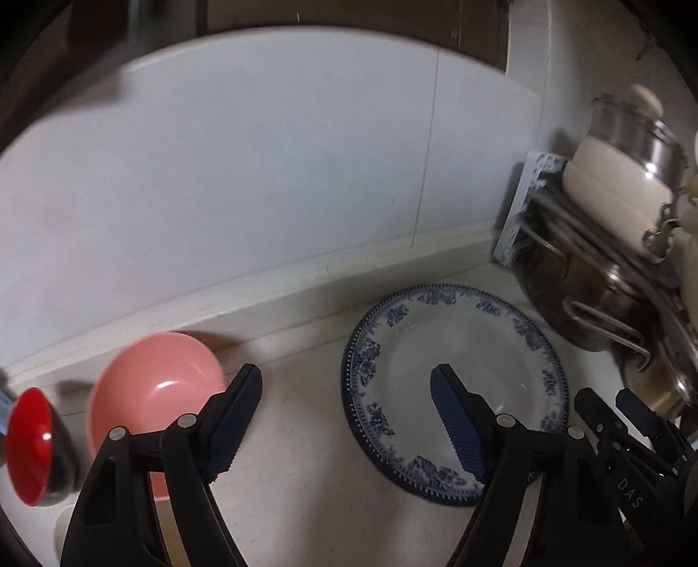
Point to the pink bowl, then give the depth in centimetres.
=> (153, 384), 16.4cm
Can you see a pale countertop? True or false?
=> True
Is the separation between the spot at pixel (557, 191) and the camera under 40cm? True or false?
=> True
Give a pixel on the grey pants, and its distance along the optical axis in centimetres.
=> I can't tell, because I don't see any grey pants.
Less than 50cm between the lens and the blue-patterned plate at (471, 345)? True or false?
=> True
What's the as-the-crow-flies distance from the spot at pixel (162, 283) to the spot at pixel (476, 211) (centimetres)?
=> roughly 31.8cm
